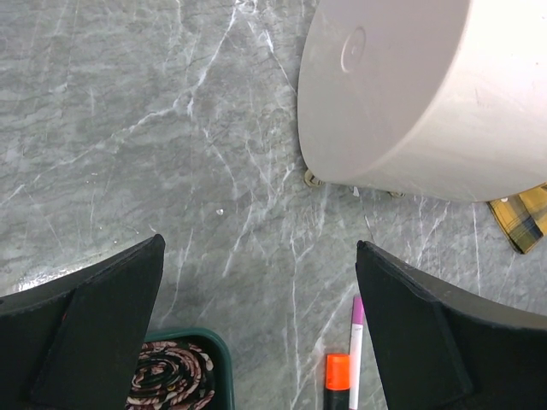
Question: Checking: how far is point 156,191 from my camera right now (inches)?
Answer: About 13.1 in.

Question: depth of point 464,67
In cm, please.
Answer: About 18.9 cm.

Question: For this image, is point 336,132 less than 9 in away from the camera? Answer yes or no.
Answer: No.

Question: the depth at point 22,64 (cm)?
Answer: About 31.0 cm.

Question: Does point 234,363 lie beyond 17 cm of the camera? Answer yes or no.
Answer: Yes.

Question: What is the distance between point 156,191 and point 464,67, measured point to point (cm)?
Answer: About 27.4 cm.

